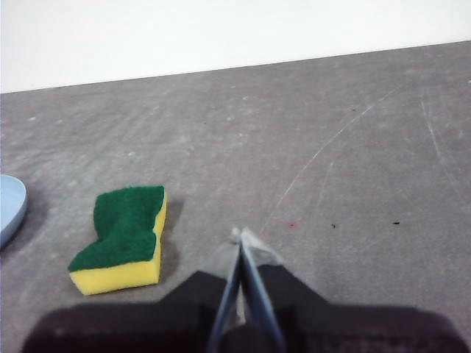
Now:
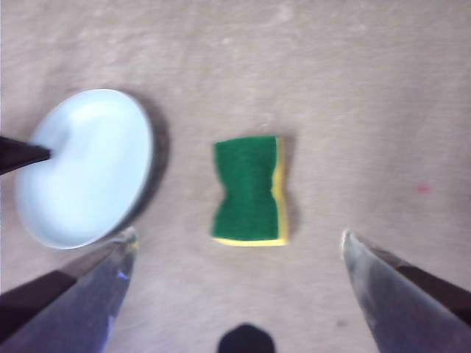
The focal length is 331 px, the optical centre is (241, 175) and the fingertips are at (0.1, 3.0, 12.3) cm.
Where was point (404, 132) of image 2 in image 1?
[275, 192]
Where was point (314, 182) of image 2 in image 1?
[196, 231]
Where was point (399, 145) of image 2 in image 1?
[272, 200]
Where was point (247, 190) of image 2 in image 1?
[125, 222]
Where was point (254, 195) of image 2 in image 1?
[132, 226]
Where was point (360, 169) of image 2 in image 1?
[239, 218]
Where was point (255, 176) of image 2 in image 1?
[137, 213]
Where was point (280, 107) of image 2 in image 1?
[171, 186]
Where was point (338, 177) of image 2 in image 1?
[219, 225]
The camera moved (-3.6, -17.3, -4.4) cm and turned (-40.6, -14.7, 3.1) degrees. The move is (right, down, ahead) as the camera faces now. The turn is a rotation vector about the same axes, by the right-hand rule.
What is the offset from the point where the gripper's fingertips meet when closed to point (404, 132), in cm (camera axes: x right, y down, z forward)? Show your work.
Match in image 1: (275, 192)
Lens distortion: small
Without the rotation = (275, 192) rotated by (40.6, 14.7, -3.1) degrees = (385, -98)
Shift in y = -98 - 132 = -230 px
Pixels from centre = -98 - 175 = -273 px
Depth = (focal length * move down - pixels from centre * move ahead) / shift = (331 * (-17.3) - (-273) * (-4.4)) / (-230) = (-5726.3 - 1201.2) / (-230) = -6927.5 / (-230) = 30.1 cm
Right of the camera = (x - centre x) * depth / focal length = (404 - 241) * 30.1 / 331 = 14.8 cm
Down from the camera = (y - centre y) * depth / focal length = (132 - 175) * 30.1 / 331 = -3.9 cm
From the fingertips = (right, down, depth) - fingertips = (14.8, -3.9, 30.1) - (0.1, 3.0, 12.3) = (14.7, -6.9, 17.8) cm
If I closed now, would that point be between the fingertips? no
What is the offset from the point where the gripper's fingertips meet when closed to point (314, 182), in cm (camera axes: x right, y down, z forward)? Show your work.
Match in image 1: (196, 231)
Lens distortion: small
Without the rotation = (196, 231) rotated by (40.6, 14.7, -3.1) degrees = (281, -25)
Shift in y = -25 - 182 = -207 px
Pixels from centre = -25 - 175 = -200 px
Depth = (focal length * move down - pixels from centre * move ahead) / shift = (331 * (-17.3) - (-200) * (-4.4)) / (-207) = (-5726.3 - 880) / (-207) = -6606.3 / (-207) = 31.9 cm
Right of the camera = (x - centre x) * depth / focal length = (314 - 241) * 31.9 / 331 = 7.0 cm
Down from the camera = (y - centre y) * depth / focal length = (182 - 175) * 31.9 / 331 = 0.7 cm
From the fingertips = (right, down, depth) - fingertips = (7.0, 0.7, 31.9) - (0.1, 3.0, 12.3) = (6.9, -2.3, 19.6) cm
If I closed now, would that point be between the fingertips? no
